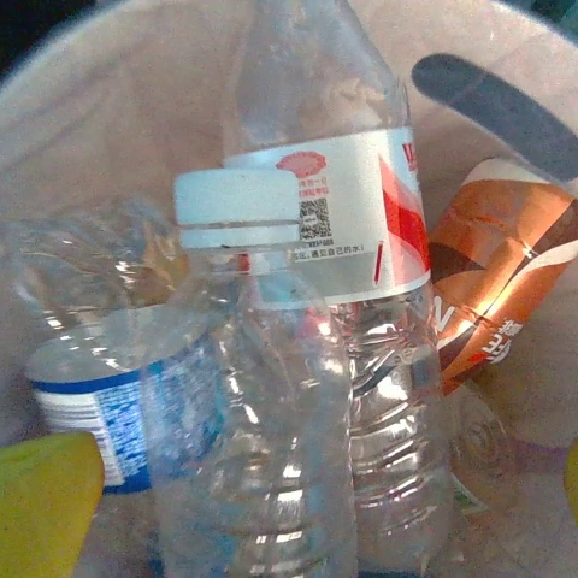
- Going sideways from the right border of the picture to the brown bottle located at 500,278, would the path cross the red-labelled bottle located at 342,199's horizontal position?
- No
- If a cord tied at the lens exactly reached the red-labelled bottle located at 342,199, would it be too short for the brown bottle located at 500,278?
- Yes
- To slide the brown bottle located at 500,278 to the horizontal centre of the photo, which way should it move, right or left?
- Left
